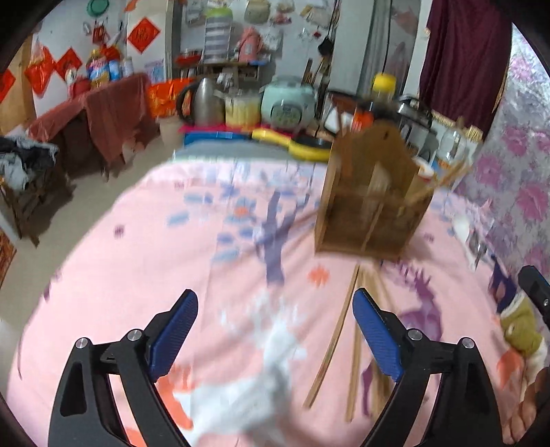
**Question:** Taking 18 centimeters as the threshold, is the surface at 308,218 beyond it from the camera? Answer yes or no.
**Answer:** Yes

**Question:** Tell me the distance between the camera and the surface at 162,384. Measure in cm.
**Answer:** 14 centimeters

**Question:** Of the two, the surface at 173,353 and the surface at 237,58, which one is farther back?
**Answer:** The surface at 237,58

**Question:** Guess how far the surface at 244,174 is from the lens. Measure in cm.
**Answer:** 46 centimeters

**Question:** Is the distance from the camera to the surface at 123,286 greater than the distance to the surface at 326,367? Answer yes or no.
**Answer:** Yes

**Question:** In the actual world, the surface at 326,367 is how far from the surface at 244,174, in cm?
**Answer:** 41 centimeters

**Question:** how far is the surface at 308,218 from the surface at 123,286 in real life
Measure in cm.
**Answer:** 31 centimeters

